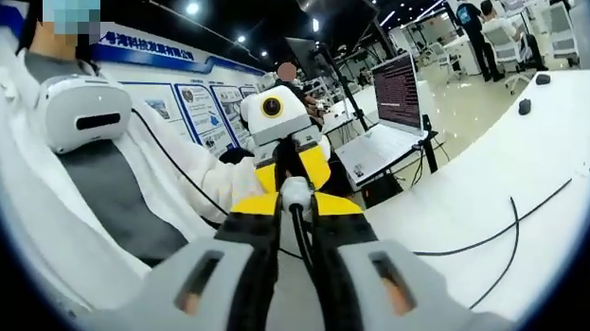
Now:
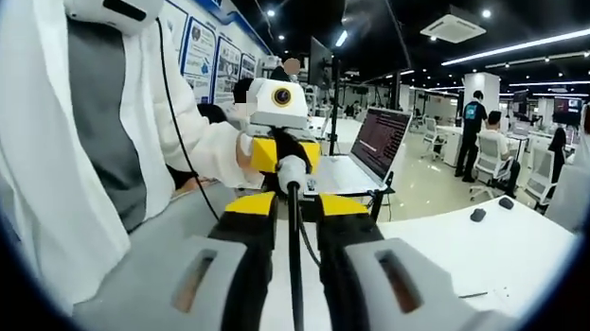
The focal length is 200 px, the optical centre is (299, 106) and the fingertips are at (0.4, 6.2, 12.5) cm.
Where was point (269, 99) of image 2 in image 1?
[261, 116]
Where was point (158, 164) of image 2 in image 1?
[203, 229]
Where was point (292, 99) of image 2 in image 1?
[282, 104]
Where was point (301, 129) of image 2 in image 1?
[306, 127]
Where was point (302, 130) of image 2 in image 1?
[309, 129]
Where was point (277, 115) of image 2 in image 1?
[276, 127]
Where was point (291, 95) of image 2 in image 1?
[279, 100]
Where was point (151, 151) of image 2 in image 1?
[190, 222]
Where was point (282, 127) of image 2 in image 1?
[288, 135]
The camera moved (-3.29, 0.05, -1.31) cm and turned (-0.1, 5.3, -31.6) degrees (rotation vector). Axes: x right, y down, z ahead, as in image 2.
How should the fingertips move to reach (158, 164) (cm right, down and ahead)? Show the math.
Same point in image 1: (203, 229)
Lens distortion: too large to triangulate
Estimated depth ~ 23.7 cm
Right of the camera ~ -21.2 cm
Down from the camera ~ 8.7 cm
From the fingertips = (right, down, depth) - fingertips = (-21.2, 8.7, 23.7) - (0.4, 6.2, 12.5) = (-21.6, 2.5, 11.2) cm
Between the fingers? no
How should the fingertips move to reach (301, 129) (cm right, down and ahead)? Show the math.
Same point in image 1: (306, 127)
Lens distortion: small
Without the rotation = (306, 127) rotated by (0.1, -5.3, 31.6) degrees = (276, 122)
Shift in x = 276 - 301 = -25 px
Pixels from centre = 276 - 299 = -23 px
Depth = (focal length * move right - pixels from centre * move ahead) / shift = (200 * (-3.29) - (-23) * (-1.31)) / (-25) = (-658 - 30.13) / (-25) = -688.13 / (-25) = 27.5 cm
Right of the camera = (x - centre x) * depth / focal length = (301 - 299) * 27.5 / 200 = 0.3 cm
Down from the camera = (y - centre y) * depth / focal length = (129 - 106) * 27.5 / 200 = 3.2 cm
From the fingertips = (right, down, depth) - fingertips = (0.3, 3.2, 27.5) - (0.4, 6.2, 12.5) = (-0.1, -3.0, 15.0) cm
Between the fingers? no
